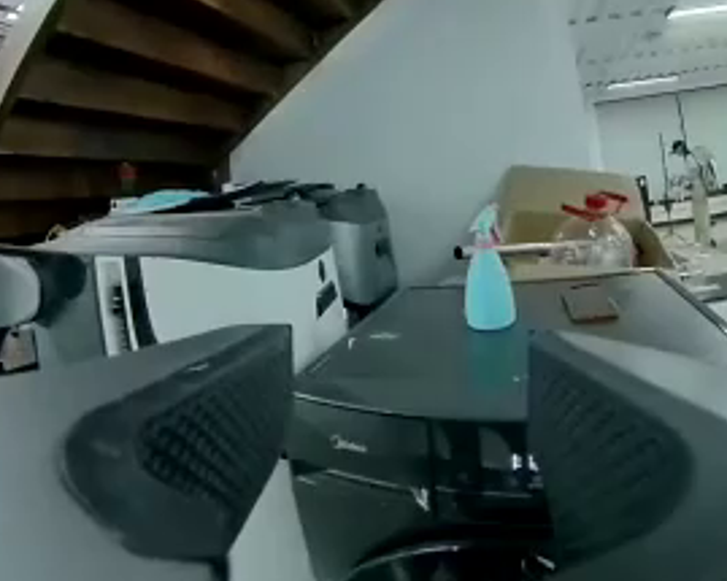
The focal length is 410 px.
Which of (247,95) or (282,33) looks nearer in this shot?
(282,33)

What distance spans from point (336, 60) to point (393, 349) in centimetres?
167.1

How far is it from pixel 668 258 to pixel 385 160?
129.7 centimetres

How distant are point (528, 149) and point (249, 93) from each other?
1.461m

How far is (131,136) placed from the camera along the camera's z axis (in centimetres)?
166.2

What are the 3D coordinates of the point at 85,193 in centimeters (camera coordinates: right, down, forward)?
(-128.9, -35.0, 169.4)

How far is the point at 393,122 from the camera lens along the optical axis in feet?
5.970

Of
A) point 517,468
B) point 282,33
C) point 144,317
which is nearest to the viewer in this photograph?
point 517,468

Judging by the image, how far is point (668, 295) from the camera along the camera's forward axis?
63.7 cm

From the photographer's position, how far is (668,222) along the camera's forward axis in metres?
5.239

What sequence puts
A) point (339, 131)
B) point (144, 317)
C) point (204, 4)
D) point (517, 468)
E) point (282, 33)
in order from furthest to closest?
point (339, 131) → point (282, 33) → point (204, 4) → point (144, 317) → point (517, 468)

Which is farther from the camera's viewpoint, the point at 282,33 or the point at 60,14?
the point at 282,33

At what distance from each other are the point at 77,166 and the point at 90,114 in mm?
317

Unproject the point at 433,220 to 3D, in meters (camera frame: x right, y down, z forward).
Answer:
(0.332, -0.323, 1.914)

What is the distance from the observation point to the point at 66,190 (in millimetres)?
1615

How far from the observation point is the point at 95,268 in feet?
2.561

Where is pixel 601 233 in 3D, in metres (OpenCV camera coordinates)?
(0.680, -0.124, 1.063)

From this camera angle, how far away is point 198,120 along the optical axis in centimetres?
174.9

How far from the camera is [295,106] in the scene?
1943 mm

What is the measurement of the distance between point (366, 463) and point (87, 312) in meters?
0.643

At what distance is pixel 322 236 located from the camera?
1.039 meters

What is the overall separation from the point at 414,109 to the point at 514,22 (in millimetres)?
669

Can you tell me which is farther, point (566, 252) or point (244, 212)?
point (566, 252)
